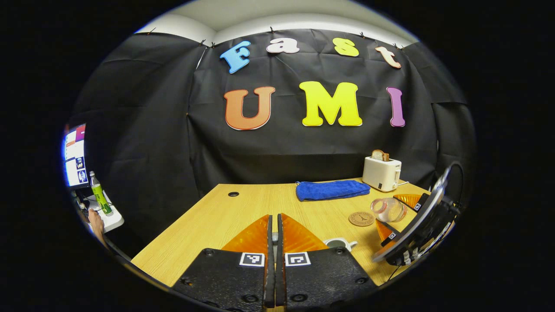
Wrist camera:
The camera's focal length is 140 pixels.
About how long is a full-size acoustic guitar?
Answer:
A full-size acoustic guitar is about one metre long.
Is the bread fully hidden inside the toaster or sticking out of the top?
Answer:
Sticking out of the top.
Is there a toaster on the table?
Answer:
Yes, there is.
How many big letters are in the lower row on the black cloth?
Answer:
Three letters.
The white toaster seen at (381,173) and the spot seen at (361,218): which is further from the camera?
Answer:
The white toaster
